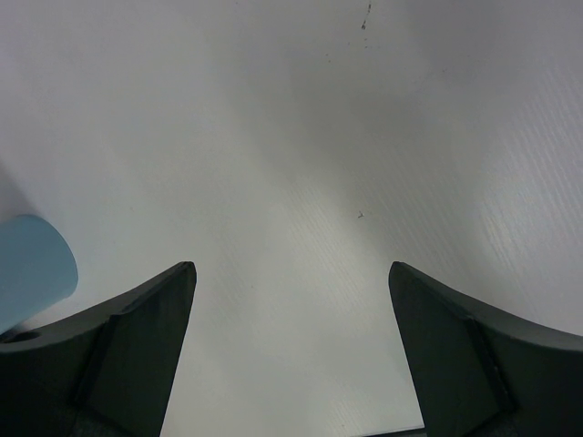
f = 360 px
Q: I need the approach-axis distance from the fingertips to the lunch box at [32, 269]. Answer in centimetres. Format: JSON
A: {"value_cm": 10.8}
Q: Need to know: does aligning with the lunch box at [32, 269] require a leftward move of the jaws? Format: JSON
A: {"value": true}
